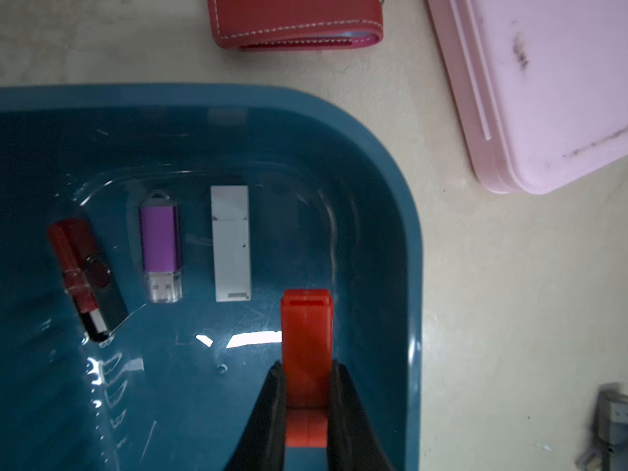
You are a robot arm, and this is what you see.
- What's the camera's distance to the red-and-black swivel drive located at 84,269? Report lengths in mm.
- 122 millimeters
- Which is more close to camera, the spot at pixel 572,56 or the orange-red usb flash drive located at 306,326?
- The orange-red usb flash drive located at 306,326
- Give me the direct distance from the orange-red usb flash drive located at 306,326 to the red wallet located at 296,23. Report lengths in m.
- 0.114 meters
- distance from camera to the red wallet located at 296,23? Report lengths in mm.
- 110 millimeters
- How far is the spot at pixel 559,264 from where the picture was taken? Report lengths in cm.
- 16.4 centimeters
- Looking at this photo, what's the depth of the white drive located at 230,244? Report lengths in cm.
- 13.3 centimeters
